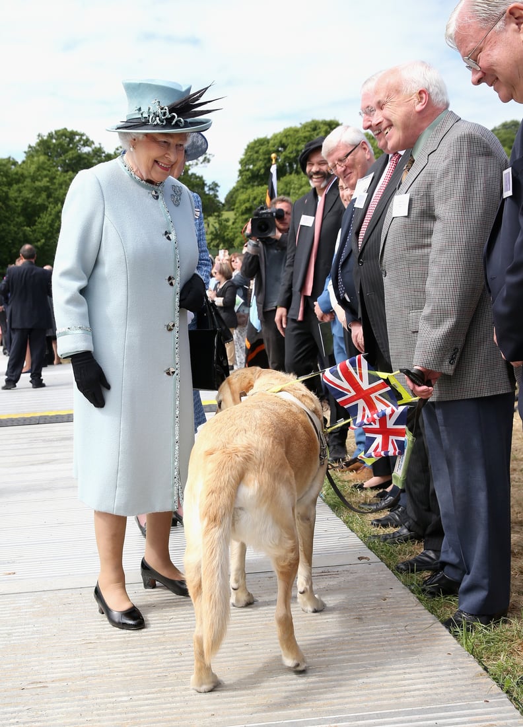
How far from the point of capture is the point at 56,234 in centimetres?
5278

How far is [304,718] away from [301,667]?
294 millimetres

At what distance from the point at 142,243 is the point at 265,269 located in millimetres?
4756

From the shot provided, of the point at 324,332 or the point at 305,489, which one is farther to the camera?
the point at 324,332

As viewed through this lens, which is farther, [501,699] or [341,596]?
[341,596]

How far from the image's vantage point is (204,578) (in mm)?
2426

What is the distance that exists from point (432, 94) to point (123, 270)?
164cm

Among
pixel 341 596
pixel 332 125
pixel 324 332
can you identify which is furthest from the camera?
pixel 332 125

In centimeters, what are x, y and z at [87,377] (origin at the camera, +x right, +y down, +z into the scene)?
(-78, 6, 312)

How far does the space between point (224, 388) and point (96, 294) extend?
951 mm

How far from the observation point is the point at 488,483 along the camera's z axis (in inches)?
119

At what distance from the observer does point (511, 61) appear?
242 centimetres

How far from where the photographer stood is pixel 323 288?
20.4 ft

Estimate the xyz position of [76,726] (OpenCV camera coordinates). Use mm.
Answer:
(-657, 1290, 2484)

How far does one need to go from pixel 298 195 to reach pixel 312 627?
4771cm

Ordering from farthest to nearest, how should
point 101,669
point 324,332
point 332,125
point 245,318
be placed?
point 332,125
point 245,318
point 324,332
point 101,669

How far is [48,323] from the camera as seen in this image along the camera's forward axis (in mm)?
14125

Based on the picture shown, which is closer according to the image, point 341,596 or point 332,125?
point 341,596

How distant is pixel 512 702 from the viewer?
2.49 metres

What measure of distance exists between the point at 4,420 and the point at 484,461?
751 centimetres

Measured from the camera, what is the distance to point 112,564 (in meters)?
3.39

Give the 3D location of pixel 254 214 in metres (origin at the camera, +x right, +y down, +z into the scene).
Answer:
(-0.08, -1.68, 7.86)

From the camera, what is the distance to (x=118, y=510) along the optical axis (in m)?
3.28
